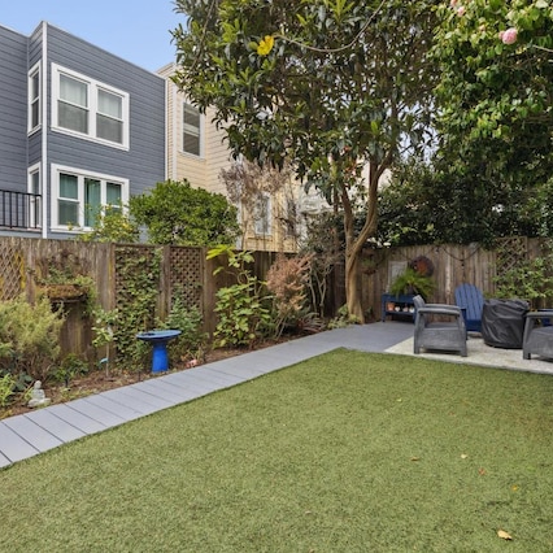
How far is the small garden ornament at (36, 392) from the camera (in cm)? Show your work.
Edge pixels: (38, 380), (38, 407)
True span ≈ 24.8 cm
Span in pixels = 407 − 380 = 27 px
Focal length ≈ 370 px
Distance = focal length × true span ÷ span in pixels = 370 × 24.8 ÷ 27 = 339.9 cm
